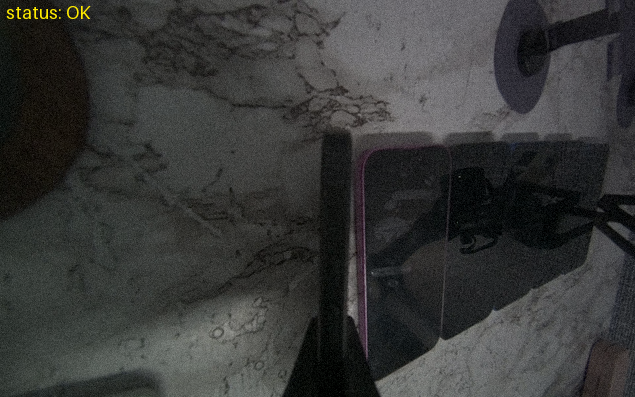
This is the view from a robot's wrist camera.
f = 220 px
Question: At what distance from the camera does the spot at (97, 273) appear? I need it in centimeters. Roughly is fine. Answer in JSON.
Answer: {"answer_cm": 9}

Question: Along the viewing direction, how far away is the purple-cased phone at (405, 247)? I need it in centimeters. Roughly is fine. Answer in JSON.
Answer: {"answer_cm": 14}

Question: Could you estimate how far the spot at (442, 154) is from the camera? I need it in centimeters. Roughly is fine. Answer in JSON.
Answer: {"answer_cm": 14}

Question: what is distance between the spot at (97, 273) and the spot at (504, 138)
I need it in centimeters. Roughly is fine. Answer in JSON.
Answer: {"answer_cm": 27}

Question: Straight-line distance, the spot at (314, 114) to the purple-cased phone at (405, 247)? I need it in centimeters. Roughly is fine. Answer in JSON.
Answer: {"answer_cm": 10}

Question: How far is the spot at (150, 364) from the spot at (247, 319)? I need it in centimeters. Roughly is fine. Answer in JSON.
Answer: {"answer_cm": 4}

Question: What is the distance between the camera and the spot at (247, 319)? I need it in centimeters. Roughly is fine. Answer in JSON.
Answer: {"answer_cm": 11}

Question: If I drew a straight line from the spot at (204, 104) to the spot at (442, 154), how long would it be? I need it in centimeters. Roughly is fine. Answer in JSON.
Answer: {"answer_cm": 14}

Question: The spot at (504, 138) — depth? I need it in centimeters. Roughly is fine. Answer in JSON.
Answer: {"answer_cm": 19}

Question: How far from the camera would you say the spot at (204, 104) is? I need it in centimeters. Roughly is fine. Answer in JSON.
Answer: {"answer_cm": 9}

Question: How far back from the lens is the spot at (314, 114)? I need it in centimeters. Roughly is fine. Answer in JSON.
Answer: {"answer_cm": 11}

